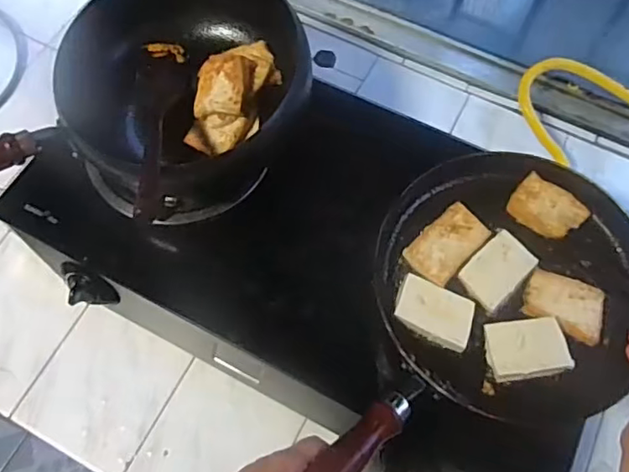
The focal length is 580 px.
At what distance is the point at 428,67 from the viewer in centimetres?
85.6

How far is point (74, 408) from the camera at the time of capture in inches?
25.91

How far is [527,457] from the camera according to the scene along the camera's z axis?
583 mm

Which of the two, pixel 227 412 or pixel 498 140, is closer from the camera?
pixel 227 412

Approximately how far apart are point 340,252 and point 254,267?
0.099 m

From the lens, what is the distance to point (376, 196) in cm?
66.1

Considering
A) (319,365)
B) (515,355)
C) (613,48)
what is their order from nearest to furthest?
1. (515,355)
2. (319,365)
3. (613,48)

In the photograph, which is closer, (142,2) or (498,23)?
(142,2)

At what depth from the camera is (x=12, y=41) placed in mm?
845

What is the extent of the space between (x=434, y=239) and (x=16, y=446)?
1.138 m

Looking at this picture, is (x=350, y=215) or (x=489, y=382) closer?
(x=489, y=382)

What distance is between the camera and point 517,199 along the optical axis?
2.105 ft

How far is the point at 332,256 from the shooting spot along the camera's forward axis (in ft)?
2.157

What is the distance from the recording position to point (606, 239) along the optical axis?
2.036 feet

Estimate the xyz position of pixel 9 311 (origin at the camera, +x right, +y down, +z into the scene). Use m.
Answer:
(-0.366, 0.090, 0.695)

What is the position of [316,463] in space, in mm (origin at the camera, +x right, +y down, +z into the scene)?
(2, 176, 450)

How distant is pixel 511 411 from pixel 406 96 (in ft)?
1.480

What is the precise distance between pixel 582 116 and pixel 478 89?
0.148m

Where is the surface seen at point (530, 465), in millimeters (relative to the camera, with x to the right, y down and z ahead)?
(215, 229, 580)

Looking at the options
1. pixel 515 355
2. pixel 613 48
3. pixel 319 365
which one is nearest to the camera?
pixel 515 355

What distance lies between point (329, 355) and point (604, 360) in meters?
0.280

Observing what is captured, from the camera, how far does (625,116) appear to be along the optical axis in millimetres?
794

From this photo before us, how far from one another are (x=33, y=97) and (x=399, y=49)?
0.541 meters
